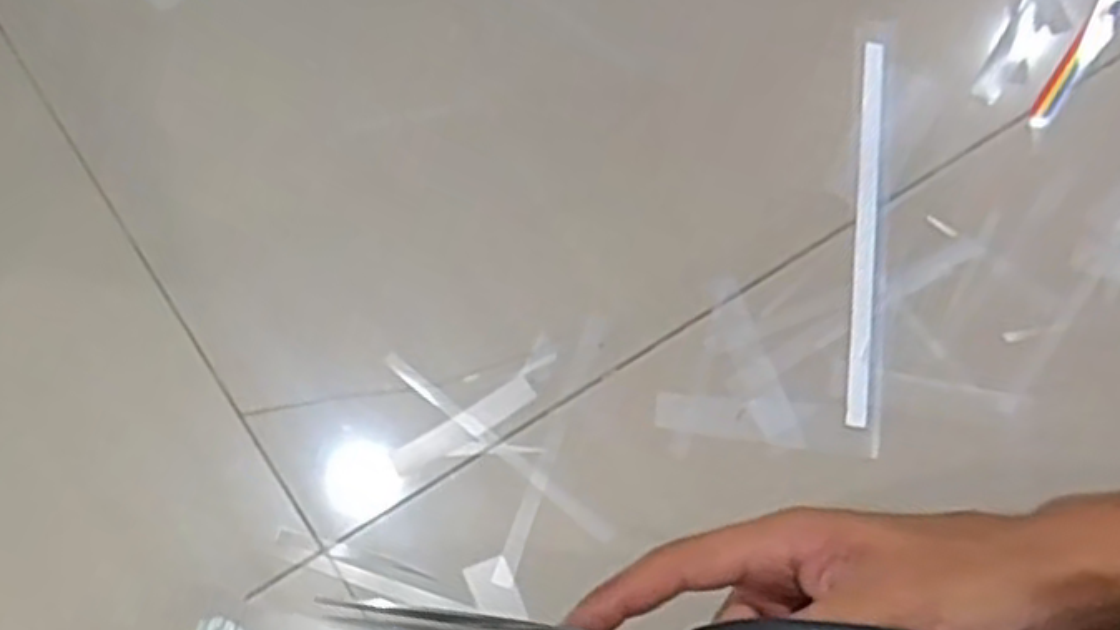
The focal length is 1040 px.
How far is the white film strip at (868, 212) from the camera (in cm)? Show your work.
Edge pixels: (875, 39), (856, 432)
Real size ≈ 20.4 cm
Size in the image = √((875 − 856)² + (432 − 39)²) = 393 px
Distance from the camera = focal length × real size / size in the image = 1040 × 20.4 / 393 = 54.0 cm
